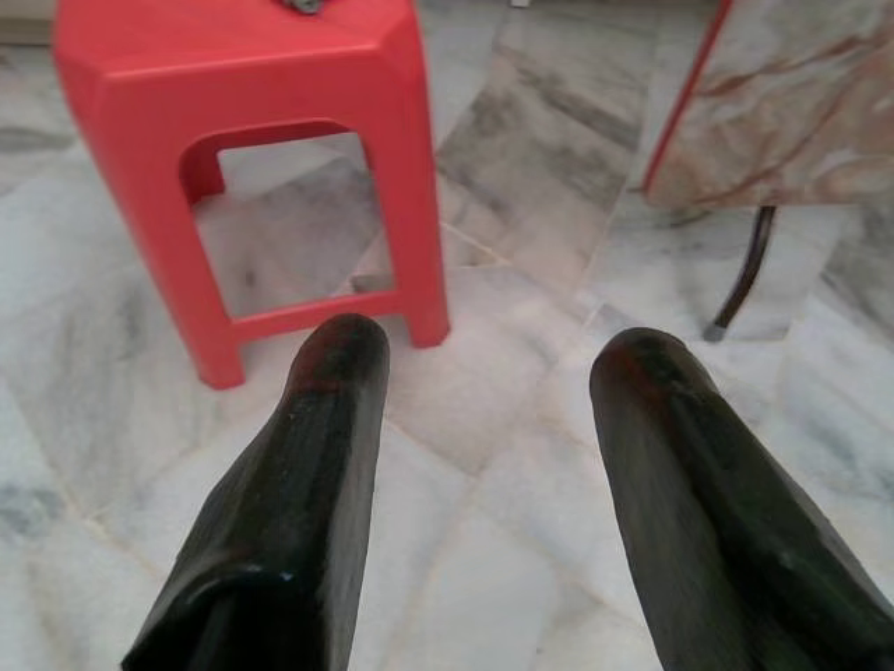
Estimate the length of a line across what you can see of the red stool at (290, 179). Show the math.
Real size ~ 27.6 cm
Endpoints: (115, 196), (433, 166)
Apparent size = sqrt((433 - 115)**2 + (196 - 166)**2) = 319 px
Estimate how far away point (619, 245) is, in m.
0.92
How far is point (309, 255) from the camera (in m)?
0.88
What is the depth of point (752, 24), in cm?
45.3
